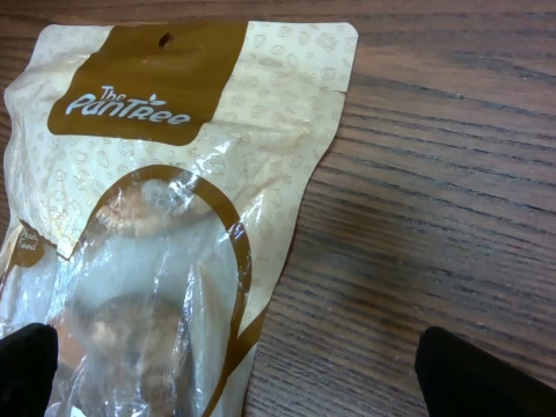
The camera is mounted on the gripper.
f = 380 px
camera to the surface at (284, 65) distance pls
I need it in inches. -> 5.8 inches.
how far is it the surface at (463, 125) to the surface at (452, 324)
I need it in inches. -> 2.6 inches.
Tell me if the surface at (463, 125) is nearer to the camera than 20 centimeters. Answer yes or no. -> Yes.
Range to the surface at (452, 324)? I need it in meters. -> 0.130 meters.
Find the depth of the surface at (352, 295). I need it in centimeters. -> 13.7 centimeters.
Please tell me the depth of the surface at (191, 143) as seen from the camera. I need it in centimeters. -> 13.7 centimeters.
